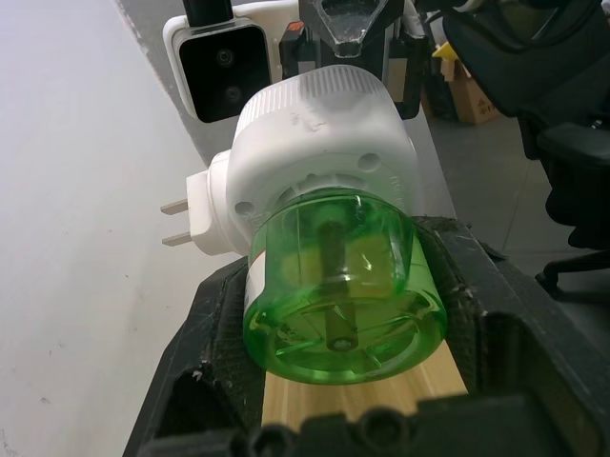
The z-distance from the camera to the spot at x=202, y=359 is 63 mm.
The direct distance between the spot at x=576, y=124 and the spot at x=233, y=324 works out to 1026 mm.
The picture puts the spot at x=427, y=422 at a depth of 55 mm.
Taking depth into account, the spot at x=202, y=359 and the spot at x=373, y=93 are 77 mm apart.
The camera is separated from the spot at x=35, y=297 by 315 mm.
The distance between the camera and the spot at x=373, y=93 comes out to 99 mm.
